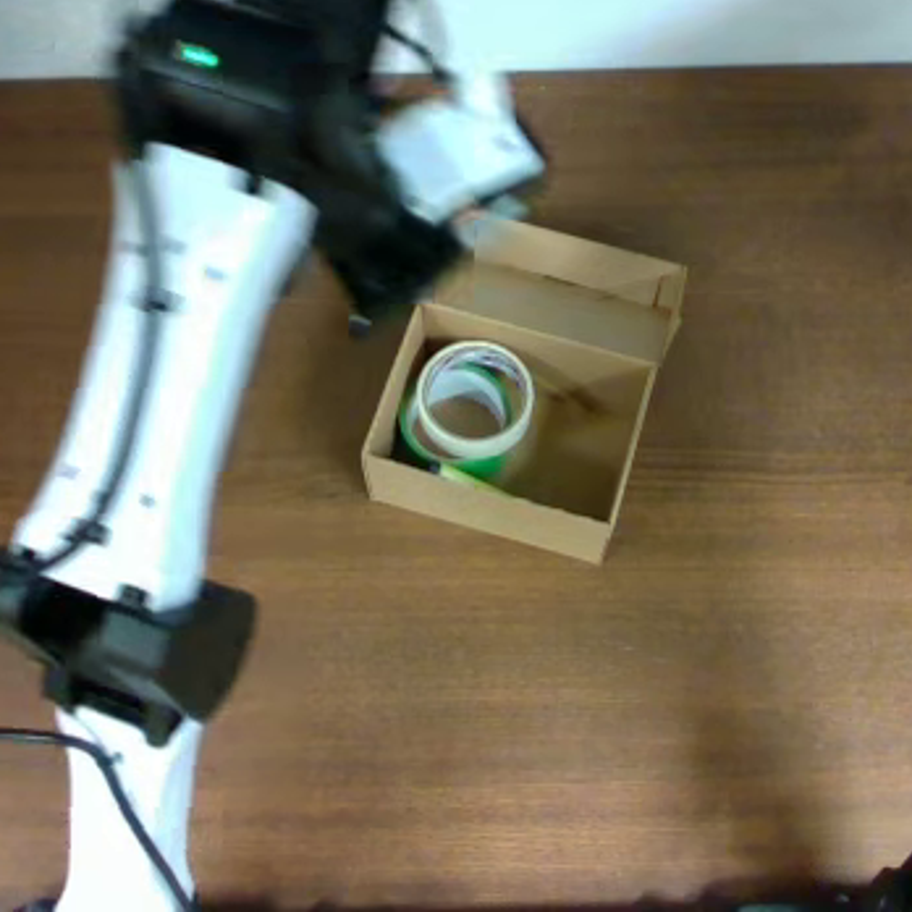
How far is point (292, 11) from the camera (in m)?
0.525
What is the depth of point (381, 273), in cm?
62.6
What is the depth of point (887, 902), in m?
0.703
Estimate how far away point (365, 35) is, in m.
0.552
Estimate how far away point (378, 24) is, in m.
0.559
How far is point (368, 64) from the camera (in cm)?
56.0
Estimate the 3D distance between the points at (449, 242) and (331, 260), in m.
0.066
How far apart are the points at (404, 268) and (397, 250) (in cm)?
1.2
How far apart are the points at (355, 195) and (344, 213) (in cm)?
1.1
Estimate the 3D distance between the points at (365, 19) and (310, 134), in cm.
10.3
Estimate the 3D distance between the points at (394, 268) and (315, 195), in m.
0.076
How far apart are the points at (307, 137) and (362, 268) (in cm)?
15.3
